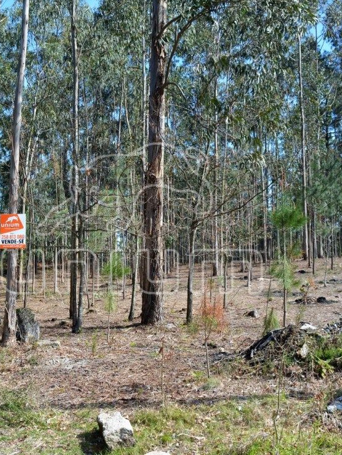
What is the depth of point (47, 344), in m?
7.594
